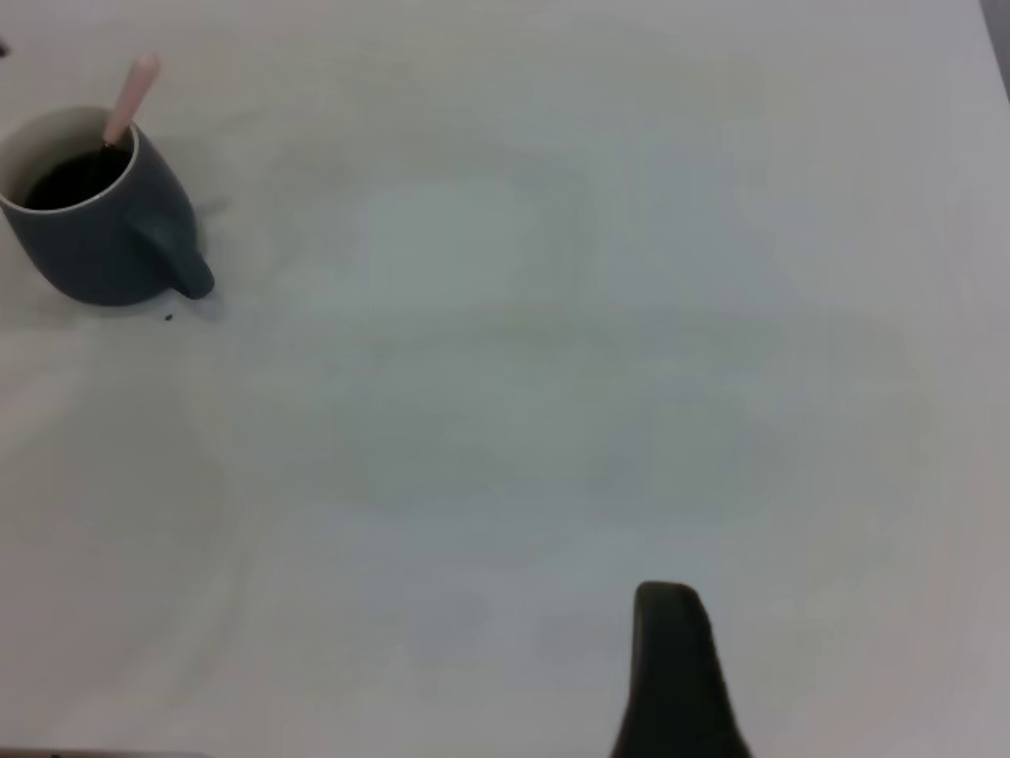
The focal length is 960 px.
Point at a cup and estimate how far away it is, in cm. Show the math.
Pixel: (114, 248)
Edge pixels: (31, 258), (174, 176)
Apparent size = √((174 − 31)² + (258 − 176)²) = 165 px
Real size ≈ 8.2 cm
Depth = focal length × real size ÷ apparent size = 960 × 8.2 ÷ 165 = 47.7 cm
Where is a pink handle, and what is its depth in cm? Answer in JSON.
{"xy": [120, 117], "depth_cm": 48.7}
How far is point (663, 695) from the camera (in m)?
0.096
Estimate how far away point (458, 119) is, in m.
0.576
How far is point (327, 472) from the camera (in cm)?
46.7
